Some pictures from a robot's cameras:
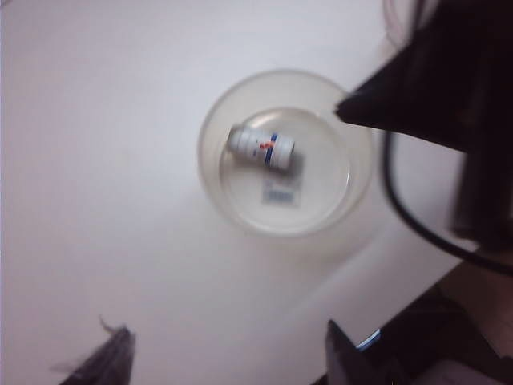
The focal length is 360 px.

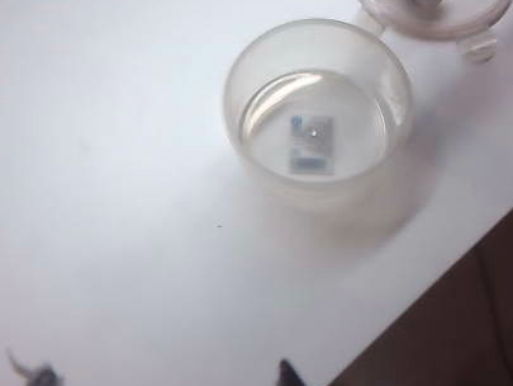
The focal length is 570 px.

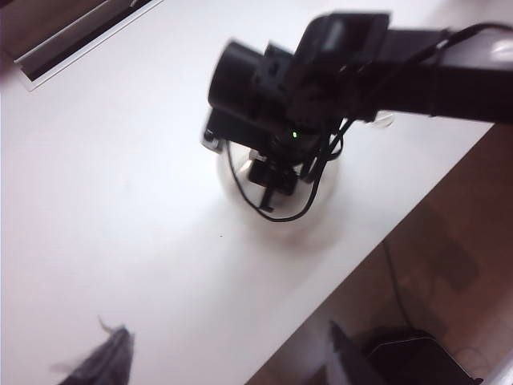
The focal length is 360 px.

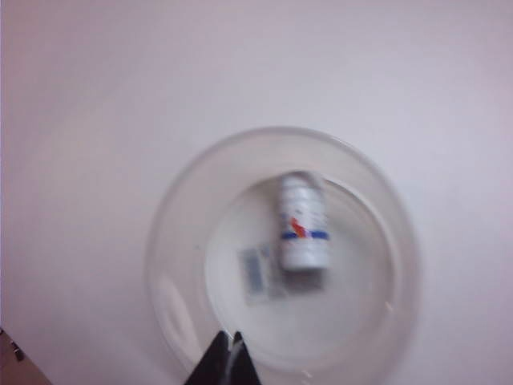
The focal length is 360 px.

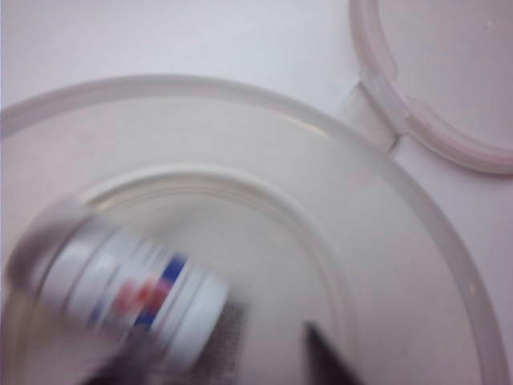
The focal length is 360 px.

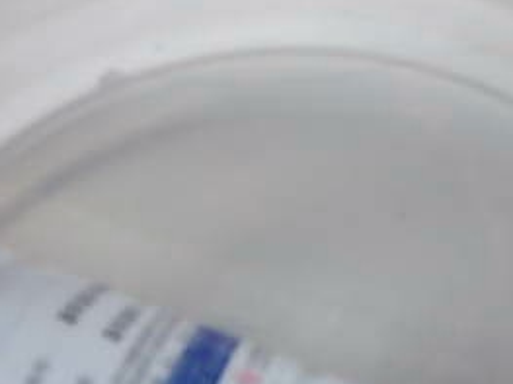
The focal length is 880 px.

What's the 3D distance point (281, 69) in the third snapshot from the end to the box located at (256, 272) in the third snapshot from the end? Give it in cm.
17.0
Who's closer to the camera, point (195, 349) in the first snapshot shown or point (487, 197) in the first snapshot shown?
point (487, 197) in the first snapshot shown
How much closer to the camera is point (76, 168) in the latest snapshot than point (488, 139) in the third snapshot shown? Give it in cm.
127.7
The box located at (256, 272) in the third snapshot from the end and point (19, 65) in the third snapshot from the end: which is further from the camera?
point (19, 65) in the third snapshot from the end
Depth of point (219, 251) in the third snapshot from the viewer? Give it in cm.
49.4
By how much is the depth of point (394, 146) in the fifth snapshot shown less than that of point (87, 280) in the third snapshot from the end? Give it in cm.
13.7
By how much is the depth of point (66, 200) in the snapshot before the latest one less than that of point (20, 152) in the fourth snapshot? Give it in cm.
22.8
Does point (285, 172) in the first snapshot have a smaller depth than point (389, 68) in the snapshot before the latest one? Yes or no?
No.
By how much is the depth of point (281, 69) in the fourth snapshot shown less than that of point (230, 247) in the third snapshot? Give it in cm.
18.5
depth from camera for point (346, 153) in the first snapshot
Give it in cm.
38.1
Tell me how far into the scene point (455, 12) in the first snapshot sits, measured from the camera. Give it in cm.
14.3
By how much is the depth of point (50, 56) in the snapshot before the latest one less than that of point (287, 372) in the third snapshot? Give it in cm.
97.5
